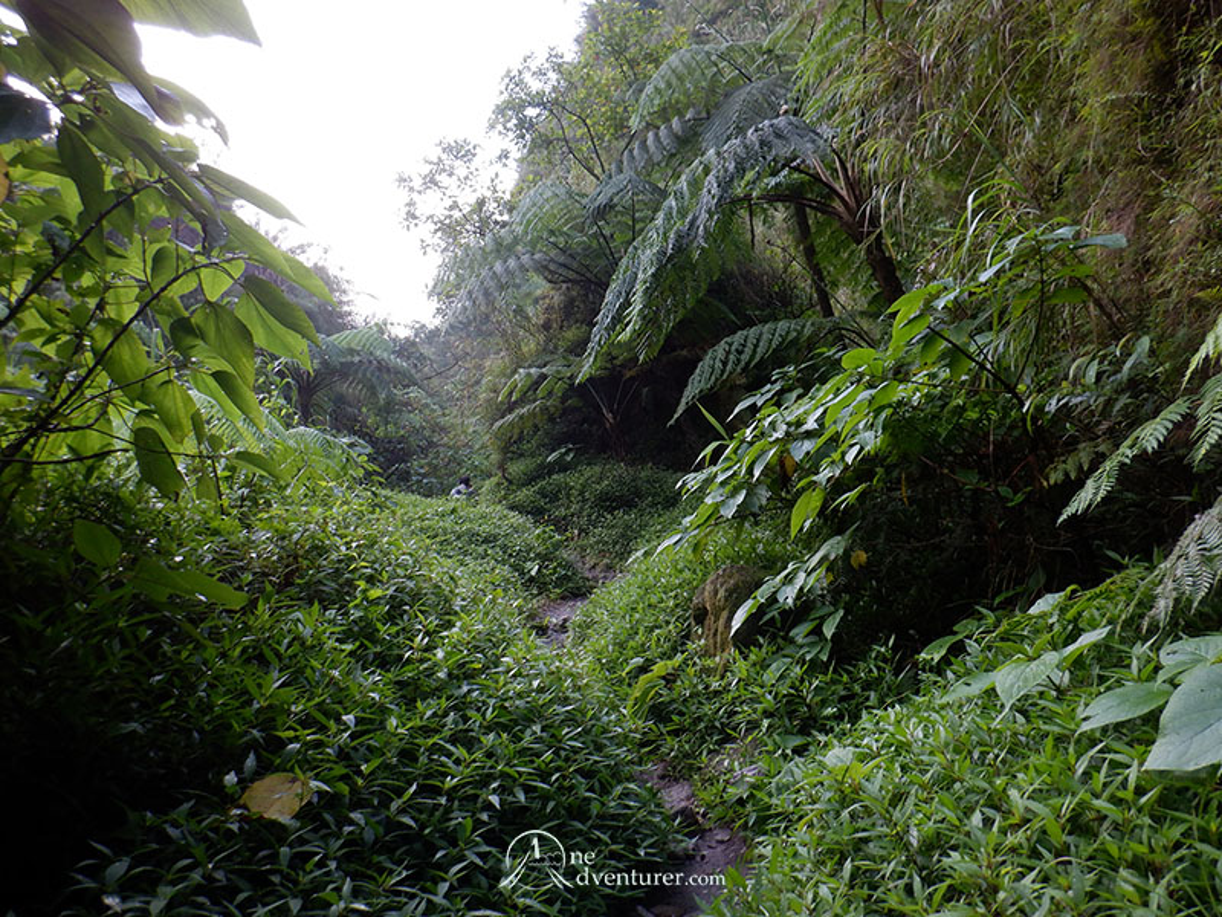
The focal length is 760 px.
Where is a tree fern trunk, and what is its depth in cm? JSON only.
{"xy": [811, 259], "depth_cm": 451.9}
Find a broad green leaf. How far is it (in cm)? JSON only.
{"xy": [184, 584], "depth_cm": 139.5}
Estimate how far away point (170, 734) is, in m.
1.823
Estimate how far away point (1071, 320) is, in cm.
236.8
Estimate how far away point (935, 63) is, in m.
2.696
